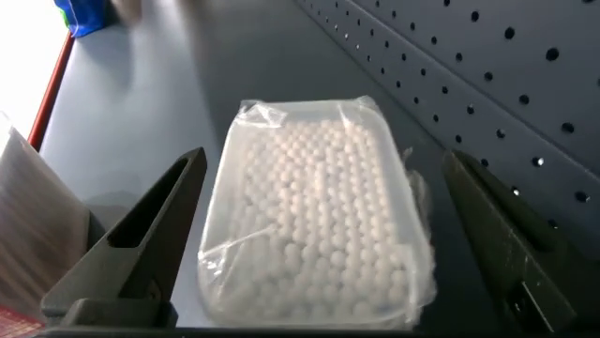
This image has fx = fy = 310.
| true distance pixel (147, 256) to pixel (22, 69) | 41 cm. |
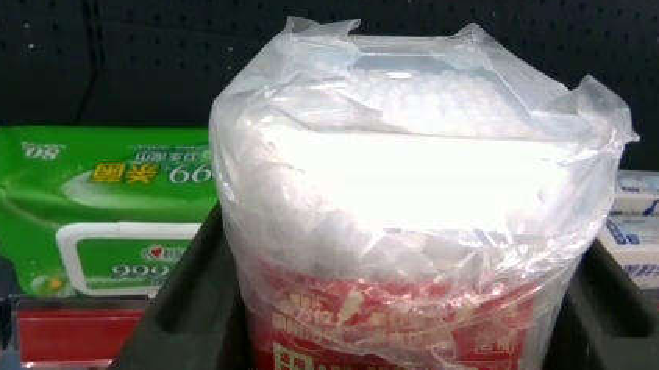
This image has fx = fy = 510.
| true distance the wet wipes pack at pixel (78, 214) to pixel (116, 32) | 31 cm. |
